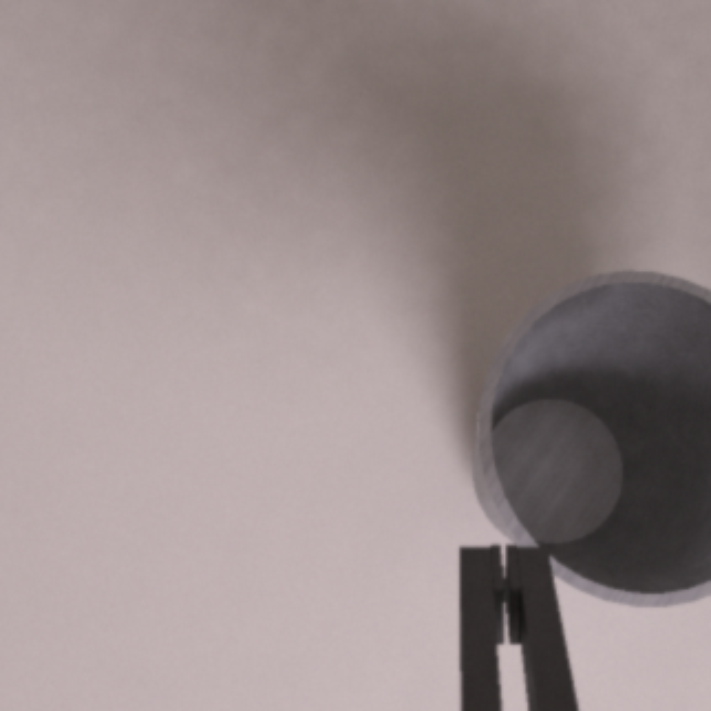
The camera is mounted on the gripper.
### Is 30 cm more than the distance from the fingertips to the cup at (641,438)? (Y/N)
Y

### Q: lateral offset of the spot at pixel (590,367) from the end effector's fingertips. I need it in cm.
In the left-right direction, the spot at pixel (590,367) is displaced from the claw by 3.4 cm to the right.

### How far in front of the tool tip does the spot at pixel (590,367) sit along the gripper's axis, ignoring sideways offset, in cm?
For the fingertips to be even with the spot at pixel (590,367), the arm must advance 11.5 cm.

